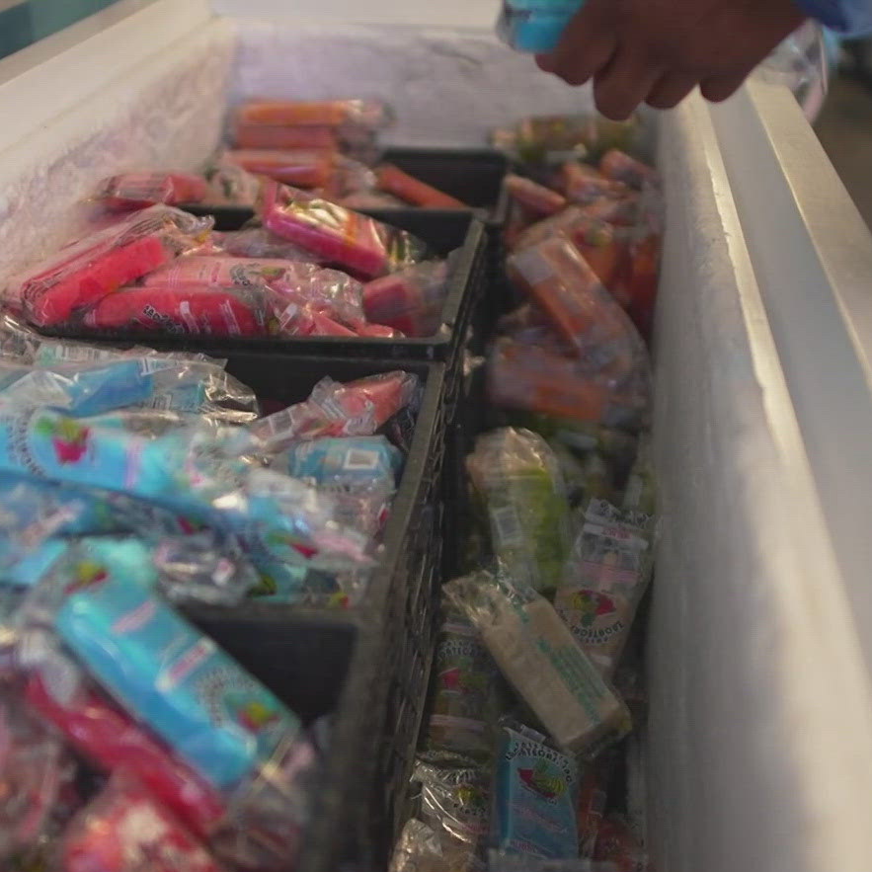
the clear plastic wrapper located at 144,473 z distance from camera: 52.5 cm
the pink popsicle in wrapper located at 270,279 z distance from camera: 74.1 cm
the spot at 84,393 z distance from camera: 59.4 cm
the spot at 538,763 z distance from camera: 65.4 cm
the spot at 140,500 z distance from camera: 53.6 cm
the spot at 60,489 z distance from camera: 53.4 cm
